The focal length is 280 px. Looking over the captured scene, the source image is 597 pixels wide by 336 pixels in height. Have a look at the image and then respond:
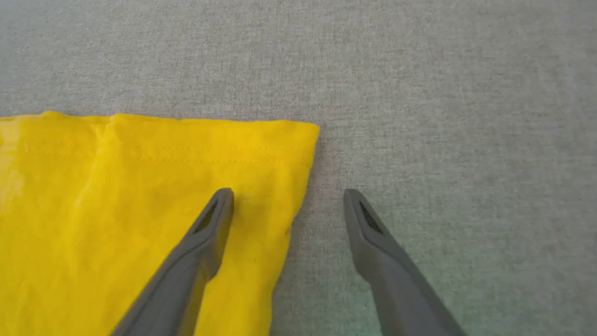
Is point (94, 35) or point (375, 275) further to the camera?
point (94, 35)

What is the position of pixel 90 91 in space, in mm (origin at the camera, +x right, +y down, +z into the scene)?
(-117, -43, 147)

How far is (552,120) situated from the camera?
12.5 centimetres

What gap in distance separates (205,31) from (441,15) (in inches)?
5.10

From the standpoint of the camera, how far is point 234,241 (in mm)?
112

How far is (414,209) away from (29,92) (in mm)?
219

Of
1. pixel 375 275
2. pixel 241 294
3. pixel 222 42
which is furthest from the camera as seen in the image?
pixel 222 42

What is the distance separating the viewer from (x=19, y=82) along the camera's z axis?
15.4 cm

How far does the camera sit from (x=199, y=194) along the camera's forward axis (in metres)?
0.119

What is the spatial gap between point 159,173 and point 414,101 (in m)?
0.123

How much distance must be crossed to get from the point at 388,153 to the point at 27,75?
0.214 meters

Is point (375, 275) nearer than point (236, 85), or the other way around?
point (375, 275)

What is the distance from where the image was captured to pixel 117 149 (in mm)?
122

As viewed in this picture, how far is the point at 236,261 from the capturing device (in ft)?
0.360

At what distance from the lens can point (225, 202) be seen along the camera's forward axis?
9.5cm

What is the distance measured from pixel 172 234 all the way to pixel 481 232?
128mm

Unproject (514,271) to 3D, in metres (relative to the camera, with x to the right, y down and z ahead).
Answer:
(0.085, 0.041, 0.110)

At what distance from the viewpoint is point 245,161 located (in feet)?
0.399

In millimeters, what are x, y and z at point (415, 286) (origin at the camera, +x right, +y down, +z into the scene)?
(28, 28, 67)

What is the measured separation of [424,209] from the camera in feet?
0.386

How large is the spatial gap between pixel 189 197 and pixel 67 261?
0.195ft

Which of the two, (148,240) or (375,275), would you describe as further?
(148,240)

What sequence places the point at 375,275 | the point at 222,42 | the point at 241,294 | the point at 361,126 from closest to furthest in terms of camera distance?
the point at 375,275 < the point at 241,294 < the point at 361,126 < the point at 222,42
